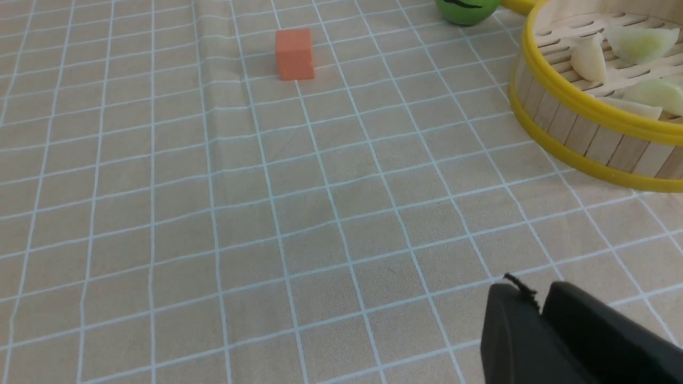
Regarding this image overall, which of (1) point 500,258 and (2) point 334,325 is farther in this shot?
(1) point 500,258

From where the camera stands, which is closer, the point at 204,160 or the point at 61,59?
the point at 204,160

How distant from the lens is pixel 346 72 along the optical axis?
0.50m

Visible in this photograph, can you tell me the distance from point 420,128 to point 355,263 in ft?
0.51

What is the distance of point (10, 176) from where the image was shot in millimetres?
425

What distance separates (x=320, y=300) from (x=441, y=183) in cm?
14.3

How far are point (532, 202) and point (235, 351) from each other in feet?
0.83

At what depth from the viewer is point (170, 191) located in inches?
16.09

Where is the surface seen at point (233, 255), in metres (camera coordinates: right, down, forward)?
(-0.084, 0.044, 0.368)

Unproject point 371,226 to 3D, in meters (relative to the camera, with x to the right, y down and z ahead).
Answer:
(0.022, 0.023, 0.380)

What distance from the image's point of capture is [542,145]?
1.396ft

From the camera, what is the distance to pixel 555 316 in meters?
0.10

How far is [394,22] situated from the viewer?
55.1 centimetres

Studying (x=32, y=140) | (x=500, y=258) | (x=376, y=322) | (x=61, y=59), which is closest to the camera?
(x=376, y=322)

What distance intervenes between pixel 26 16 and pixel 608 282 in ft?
2.23

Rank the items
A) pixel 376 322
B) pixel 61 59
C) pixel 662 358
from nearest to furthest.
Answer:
pixel 662 358
pixel 376 322
pixel 61 59

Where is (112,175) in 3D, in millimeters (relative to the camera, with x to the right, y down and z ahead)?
(-201, -20, 422)

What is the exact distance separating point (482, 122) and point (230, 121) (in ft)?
0.78

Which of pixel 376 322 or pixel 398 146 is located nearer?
pixel 376 322

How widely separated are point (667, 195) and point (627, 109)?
0.08m

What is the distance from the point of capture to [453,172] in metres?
0.41

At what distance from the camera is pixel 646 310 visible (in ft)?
1.08

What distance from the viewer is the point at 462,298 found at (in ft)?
1.12
